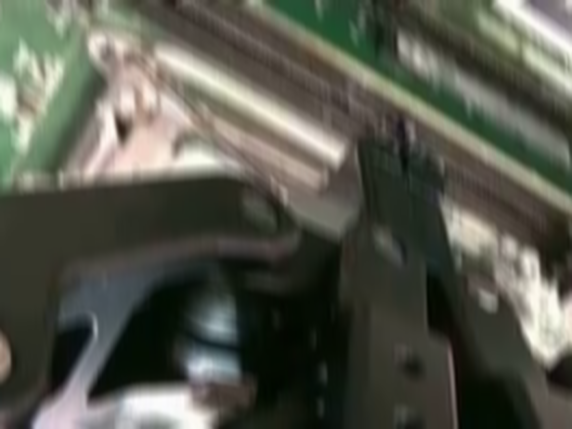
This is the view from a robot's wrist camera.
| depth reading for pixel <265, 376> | 4.5 inches. |
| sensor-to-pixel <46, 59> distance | 8.6 inches. |
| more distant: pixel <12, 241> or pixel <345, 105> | Pixel <345, 105>. |
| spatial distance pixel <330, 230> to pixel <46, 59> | 4.7 inches. |
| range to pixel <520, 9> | 4.5 inches. |
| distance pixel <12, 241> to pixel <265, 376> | 1.6 inches. |
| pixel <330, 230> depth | 5.1 inches. |
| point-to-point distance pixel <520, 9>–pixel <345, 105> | 3.8 inches. |
